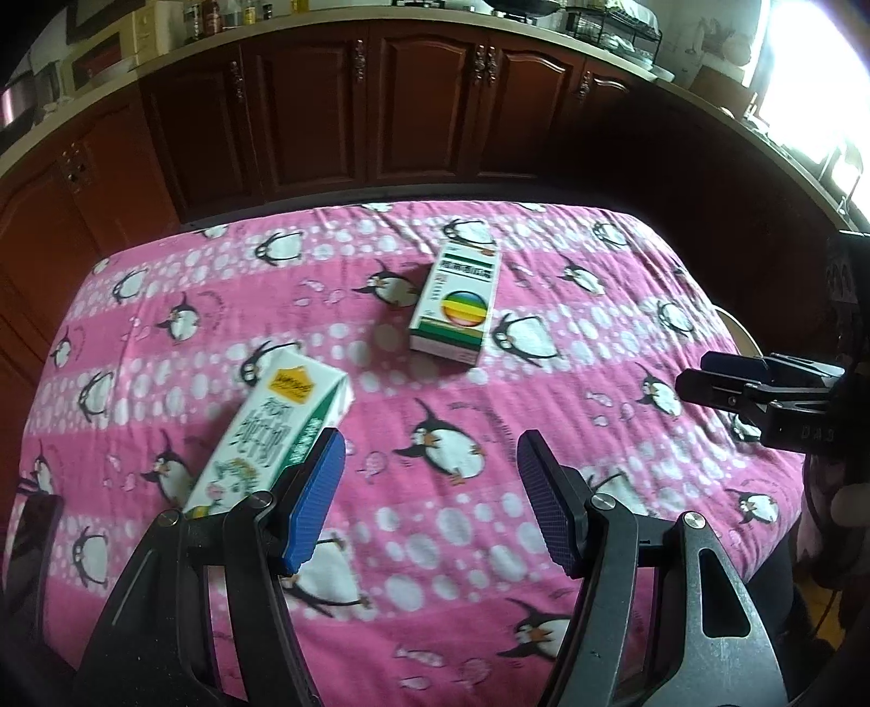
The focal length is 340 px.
What's the z-distance of the rainbow circle from the camera (inches)? Number only. -> 9.3
Please give distance of the pink cloth @ (543, 380) from the rainbow circle @ (457, 305). Report lengths in inches. Number only. -> 3.3
How much jaw opening does the rainbow circle require (inches)? Number only. -> 1.3
